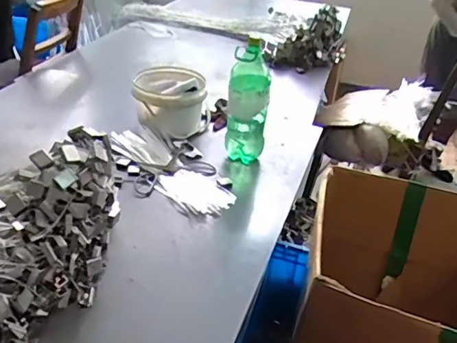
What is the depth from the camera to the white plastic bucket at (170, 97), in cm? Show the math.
Edge pixels: (131, 93), (207, 93)
Real span across the line of sight ≈ 21.2 cm
Span in the image = 207 - 131 = 76 px
Focal length ≈ 490 px
Distance from the camera = focal length * real span / span in the image = 490 * 21.2 / 76 = 136.7 cm
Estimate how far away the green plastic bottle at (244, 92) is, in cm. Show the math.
Edge pixels: (254, 37), (242, 163)
Real span across the line of sight ≈ 30.8 cm
Span in the image = sqrt((254 - 242)^2 + (163 - 37)^2) = 127 px
Distance from the camera = focal length * real span / span in the image = 490 * 30.8 / 127 = 118.8 cm
